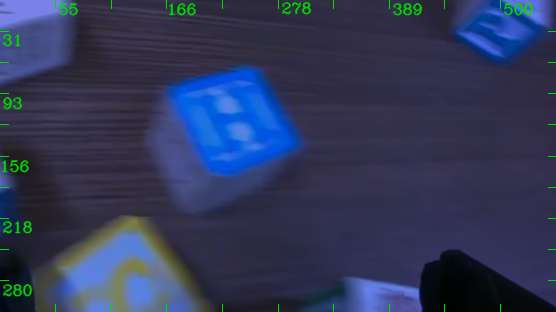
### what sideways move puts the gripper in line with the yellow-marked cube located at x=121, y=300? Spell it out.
left by one inch

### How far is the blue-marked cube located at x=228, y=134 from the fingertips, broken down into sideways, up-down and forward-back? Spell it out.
left by zero inches, up by zero inches and forward by two inches

